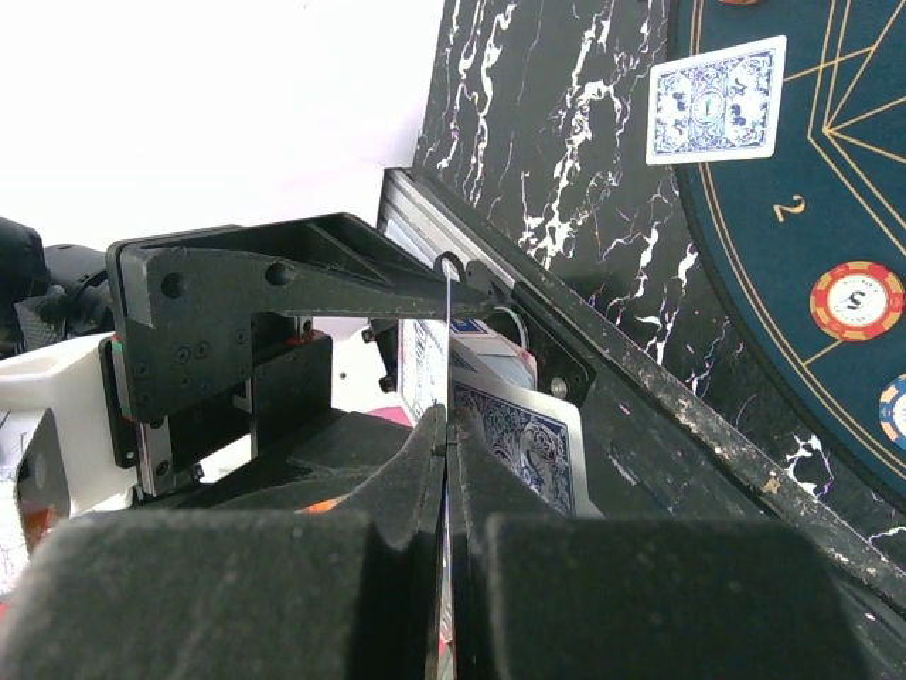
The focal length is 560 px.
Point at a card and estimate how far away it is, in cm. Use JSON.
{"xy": [712, 99], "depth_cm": 33.9}
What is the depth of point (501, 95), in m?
0.513
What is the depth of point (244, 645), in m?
0.029
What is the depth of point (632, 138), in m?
0.400
